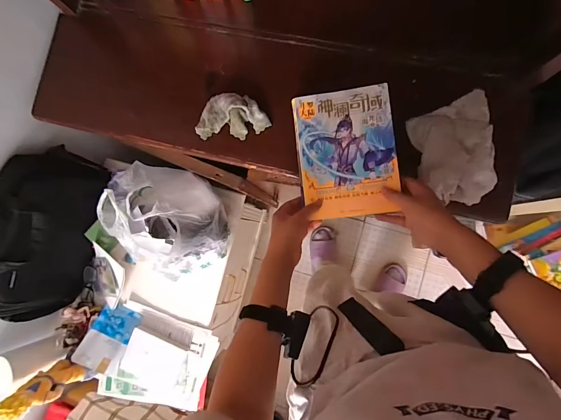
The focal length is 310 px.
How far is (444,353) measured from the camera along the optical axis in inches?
12.70

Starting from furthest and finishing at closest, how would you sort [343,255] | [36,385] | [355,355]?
[343,255]
[36,385]
[355,355]

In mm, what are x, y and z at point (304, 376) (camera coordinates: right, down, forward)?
(34, 233, 441)

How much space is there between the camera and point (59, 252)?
31.92 inches

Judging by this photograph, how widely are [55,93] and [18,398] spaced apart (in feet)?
2.194

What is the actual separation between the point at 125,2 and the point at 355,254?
1158 mm

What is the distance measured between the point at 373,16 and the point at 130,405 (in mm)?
1296

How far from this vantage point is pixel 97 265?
0.879m

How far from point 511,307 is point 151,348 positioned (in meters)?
0.846

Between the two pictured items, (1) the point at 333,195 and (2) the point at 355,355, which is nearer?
(2) the point at 355,355

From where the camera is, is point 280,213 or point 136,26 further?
point 136,26

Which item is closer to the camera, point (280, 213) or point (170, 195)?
point (280, 213)

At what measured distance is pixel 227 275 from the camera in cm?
106.1

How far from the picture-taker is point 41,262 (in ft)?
2.535

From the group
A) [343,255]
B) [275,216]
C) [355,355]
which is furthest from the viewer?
[343,255]

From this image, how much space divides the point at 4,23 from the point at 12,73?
11.4 centimetres

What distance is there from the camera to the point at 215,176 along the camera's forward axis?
710 mm

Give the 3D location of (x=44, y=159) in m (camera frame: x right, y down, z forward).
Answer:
(-0.560, -0.120, 0.746)

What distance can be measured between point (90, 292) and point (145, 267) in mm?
175

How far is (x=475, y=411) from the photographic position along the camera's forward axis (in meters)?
0.238

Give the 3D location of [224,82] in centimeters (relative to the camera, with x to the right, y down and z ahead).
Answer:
(-11.4, -25.9, 63.8)

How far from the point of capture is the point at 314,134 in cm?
58.1

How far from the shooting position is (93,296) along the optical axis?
925 millimetres
